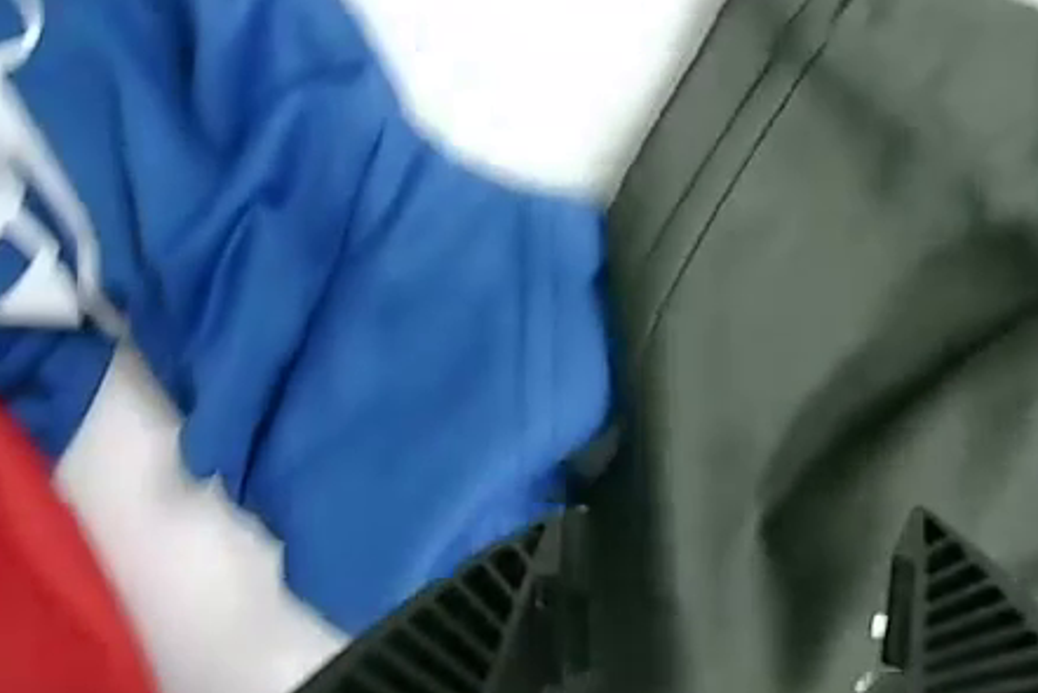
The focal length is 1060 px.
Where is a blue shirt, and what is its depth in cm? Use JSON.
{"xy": [158, 149], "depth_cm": 18.8}
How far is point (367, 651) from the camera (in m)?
0.102
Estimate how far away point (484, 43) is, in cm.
20.3
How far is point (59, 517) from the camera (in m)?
0.207
